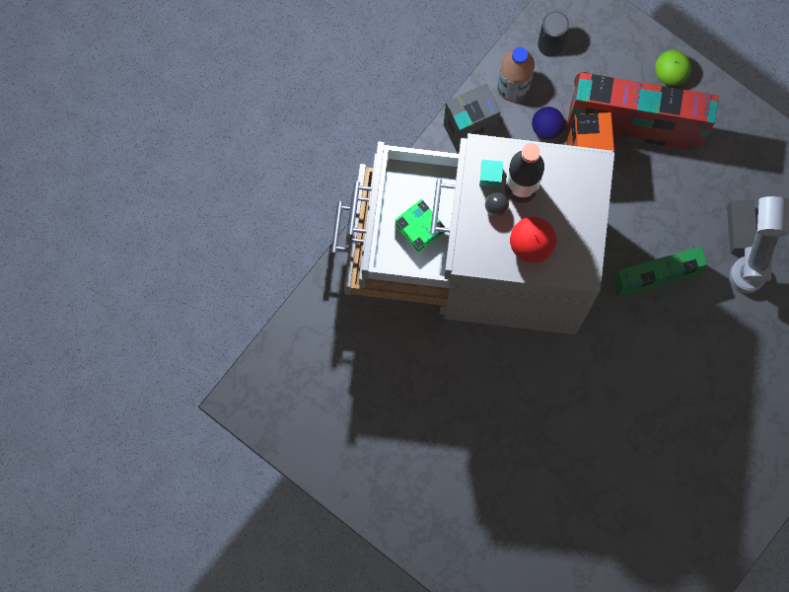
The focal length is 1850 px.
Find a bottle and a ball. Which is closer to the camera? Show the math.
Bottle: at (515, 75), depth ≈ 364.6 cm
Ball: at (496, 204), depth ≈ 326.5 cm
Depths: 326.5 < 364.6
Answer: ball
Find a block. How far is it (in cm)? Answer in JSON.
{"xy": [491, 173], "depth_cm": 328.0}
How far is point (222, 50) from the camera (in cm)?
477.3
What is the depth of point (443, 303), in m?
3.602
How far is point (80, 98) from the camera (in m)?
4.748
